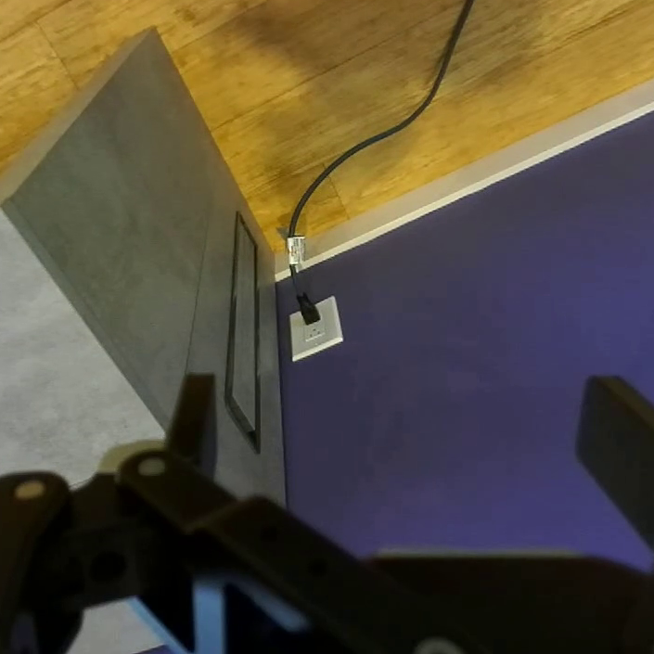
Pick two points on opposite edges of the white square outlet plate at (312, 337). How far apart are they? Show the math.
True span ≈ 7.6 cm
Opposite edges: (291, 338), (339, 318)
Span in the image = sqrt((339 - 291)^2 + (338 - 318)^2) = 52 px
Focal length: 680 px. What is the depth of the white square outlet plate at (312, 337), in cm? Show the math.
Depth = focal length * true span / span in the image = 680 * 7.6 / 52 = 99.4 cm
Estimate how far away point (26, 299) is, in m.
0.447
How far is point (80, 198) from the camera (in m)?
0.532
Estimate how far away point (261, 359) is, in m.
0.872
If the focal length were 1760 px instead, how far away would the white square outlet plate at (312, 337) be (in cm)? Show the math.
Depth = focal length * true span / span in the image = 1760 * 7.6 / 52 = 257.2 cm
